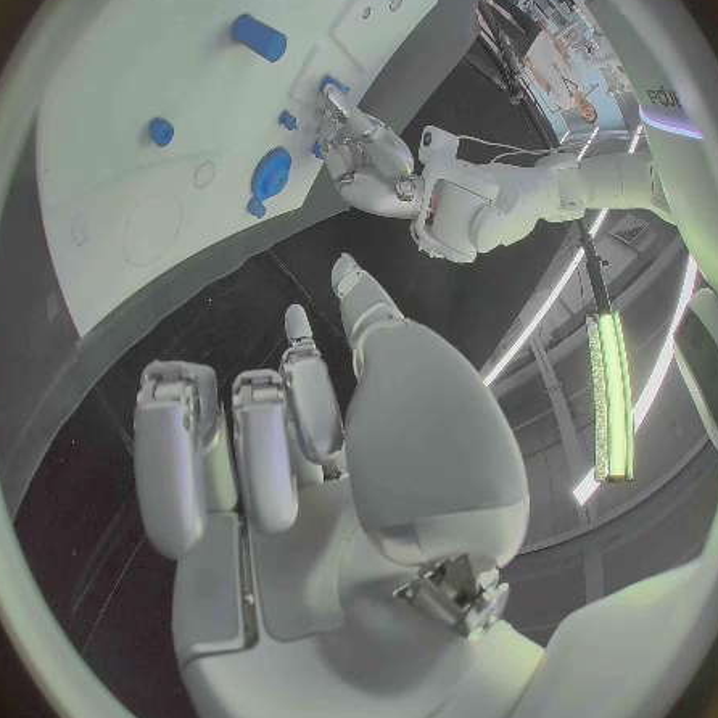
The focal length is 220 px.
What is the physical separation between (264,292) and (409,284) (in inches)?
27.55

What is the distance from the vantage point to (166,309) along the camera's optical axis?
0.218 metres

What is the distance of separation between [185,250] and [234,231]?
0.275 ft

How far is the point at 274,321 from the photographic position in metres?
0.883

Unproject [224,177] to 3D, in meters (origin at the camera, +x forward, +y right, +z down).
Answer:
(0.170, -0.141, -0.150)

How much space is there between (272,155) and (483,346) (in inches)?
52.36

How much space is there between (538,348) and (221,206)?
2989mm

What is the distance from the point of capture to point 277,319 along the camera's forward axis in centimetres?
89.6

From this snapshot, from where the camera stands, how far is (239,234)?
0.273 meters

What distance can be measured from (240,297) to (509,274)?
1.390m

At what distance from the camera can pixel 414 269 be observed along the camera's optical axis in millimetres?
1036

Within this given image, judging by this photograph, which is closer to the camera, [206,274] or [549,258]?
[206,274]

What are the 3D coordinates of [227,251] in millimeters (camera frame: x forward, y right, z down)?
(276, -198, -128)

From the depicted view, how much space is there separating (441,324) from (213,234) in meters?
1.127

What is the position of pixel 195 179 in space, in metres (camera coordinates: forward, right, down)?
(0.137, -0.149, -0.129)

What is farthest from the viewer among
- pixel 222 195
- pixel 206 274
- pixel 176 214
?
pixel 206 274

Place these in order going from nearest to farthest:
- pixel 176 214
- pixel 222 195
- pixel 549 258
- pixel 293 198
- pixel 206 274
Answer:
pixel 176 214
pixel 222 195
pixel 206 274
pixel 293 198
pixel 549 258

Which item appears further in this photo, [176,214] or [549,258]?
[549,258]

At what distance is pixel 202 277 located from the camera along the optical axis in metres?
0.257

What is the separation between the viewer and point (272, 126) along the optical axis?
17.1cm

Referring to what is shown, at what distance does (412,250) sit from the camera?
991 millimetres

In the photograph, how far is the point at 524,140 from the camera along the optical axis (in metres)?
0.586

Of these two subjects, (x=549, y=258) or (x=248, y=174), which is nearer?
(x=248, y=174)
